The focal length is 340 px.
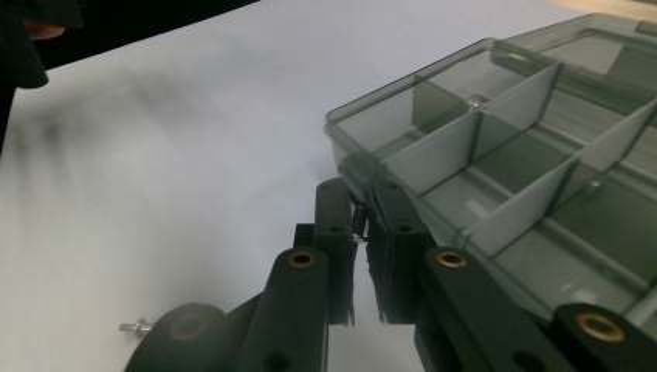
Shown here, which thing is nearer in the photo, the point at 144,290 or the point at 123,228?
the point at 144,290

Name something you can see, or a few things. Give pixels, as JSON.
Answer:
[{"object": "small screw", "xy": [358, 225]}]

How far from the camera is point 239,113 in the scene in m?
0.274

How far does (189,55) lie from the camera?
36.9 cm

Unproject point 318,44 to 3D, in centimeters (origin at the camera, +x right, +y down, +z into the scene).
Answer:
(-1.0, -14.2, 33.9)

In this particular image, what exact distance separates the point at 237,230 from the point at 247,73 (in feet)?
0.605

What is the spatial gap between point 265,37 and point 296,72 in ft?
0.309

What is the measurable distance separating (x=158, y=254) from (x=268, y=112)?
135 millimetres

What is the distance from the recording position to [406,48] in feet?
1.008

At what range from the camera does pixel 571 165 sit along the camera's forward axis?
0.458 feet

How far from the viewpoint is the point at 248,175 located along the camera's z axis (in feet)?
0.725

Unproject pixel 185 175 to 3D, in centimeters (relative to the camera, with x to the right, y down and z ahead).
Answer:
(-9.8, -0.6, 23.1)

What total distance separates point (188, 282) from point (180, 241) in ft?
0.097

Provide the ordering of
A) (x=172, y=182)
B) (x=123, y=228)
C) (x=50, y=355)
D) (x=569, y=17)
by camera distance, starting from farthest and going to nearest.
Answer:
(x=569, y=17), (x=172, y=182), (x=123, y=228), (x=50, y=355)

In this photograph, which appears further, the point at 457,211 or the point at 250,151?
the point at 250,151

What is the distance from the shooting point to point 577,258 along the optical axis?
152mm

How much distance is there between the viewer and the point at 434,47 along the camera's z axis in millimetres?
301

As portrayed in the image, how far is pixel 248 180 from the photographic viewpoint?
218mm
